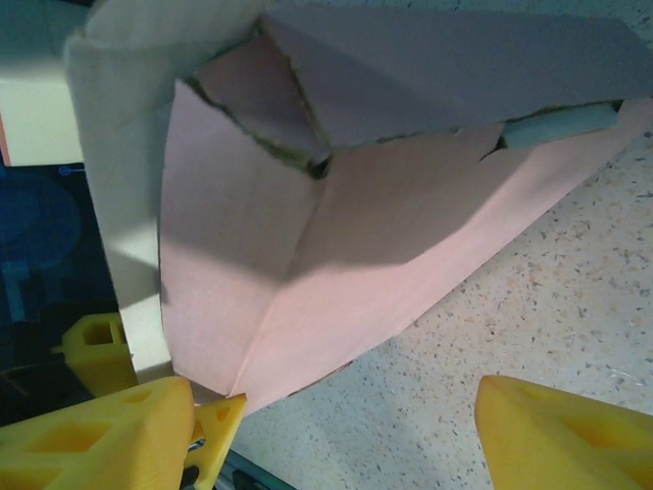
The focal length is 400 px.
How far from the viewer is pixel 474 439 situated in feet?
0.77

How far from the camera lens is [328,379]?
352mm

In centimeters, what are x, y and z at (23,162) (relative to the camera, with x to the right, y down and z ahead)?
(-30.8, -8.7, 40.0)

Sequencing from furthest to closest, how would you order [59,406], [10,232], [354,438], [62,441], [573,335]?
1. [10,232]
2. [354,438]
3. [573,335]
4. [59,406]
5. [62,441]

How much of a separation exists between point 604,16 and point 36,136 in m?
0.45

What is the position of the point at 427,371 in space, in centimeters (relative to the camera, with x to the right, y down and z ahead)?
(6.4, 7.9, 25.7)

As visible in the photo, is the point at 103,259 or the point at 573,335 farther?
the point at 103,259

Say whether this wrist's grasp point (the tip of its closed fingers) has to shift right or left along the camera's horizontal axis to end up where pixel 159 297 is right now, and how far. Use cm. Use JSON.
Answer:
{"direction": "left", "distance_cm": 4.5}

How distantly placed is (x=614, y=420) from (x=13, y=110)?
17.89 inches

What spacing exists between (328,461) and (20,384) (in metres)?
0.30

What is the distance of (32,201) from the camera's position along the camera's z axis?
0.69 metres

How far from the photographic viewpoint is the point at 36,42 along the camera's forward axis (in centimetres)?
34.6

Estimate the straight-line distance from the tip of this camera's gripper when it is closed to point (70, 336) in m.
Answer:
0.11

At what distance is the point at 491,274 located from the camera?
8.24 inches

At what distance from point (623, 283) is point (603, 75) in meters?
0.10

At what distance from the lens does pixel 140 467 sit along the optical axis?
0.232ft

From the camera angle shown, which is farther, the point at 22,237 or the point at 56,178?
the point at 56,178

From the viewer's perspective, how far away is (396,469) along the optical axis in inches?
11.64

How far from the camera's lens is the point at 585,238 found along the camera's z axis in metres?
0.17

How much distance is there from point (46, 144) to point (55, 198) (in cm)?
38.7

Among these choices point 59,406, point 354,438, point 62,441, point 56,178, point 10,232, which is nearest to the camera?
point 62,441

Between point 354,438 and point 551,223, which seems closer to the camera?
point 551,223

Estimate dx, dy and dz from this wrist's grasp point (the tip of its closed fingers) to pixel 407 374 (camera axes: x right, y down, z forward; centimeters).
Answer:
(5.3, 5.0, 17.8)

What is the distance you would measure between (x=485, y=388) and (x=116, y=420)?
0.08 m

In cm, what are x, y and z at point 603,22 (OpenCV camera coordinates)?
(9.6, -7.9, 13.8)

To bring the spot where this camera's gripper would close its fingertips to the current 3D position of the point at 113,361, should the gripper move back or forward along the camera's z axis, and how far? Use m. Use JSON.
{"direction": "forward", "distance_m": 0.058}

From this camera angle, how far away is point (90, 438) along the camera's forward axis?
7.3cm
